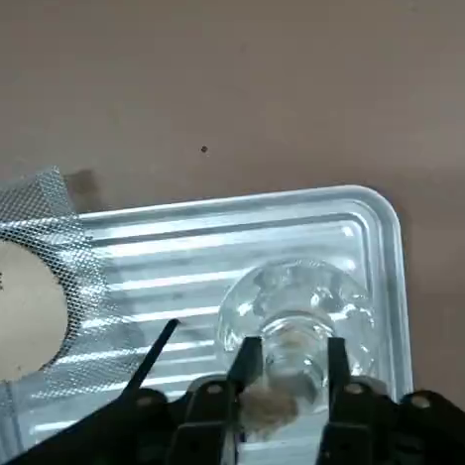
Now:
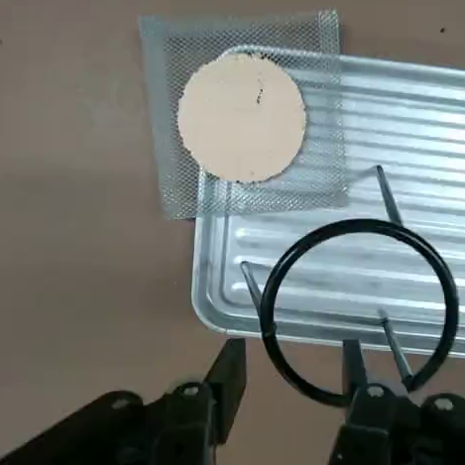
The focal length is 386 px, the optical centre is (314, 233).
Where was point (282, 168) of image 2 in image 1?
[55, 352]
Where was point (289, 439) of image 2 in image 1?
out of view
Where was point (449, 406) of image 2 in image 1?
on the gripper
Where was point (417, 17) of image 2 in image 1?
[171, 141]
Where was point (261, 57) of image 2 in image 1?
out of view
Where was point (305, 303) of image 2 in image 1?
out of view
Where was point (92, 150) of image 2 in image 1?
out of view
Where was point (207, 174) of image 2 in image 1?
out of view
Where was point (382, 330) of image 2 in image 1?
out of view
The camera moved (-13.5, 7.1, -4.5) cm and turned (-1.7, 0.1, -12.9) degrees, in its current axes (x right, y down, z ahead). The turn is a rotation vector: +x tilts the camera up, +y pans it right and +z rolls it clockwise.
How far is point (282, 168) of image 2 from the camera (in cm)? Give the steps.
Same point in image 1: (55, 352)
Lens distortion: small
Without the rotation = (55, 352) rotated by (1.7, -0.1, 12.9) degrees = (37, 279)
Parallax in x = 37 - 282 = -245 px
Pixels from centre = 37 - 314 = -277 px
Depth = (focal length * move right - pixels from centre * move ahead) / parallax = (386 * (-13.5) - (-277) * (-4.5)) / (-245) = (-5211 - 1246.5) / (-245) = -6457.5 / (-245) = 26.4 cm
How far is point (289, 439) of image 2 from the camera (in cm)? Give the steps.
Same point in image 1: out of view, so can't triangulate
Depth: about 30.4 cm
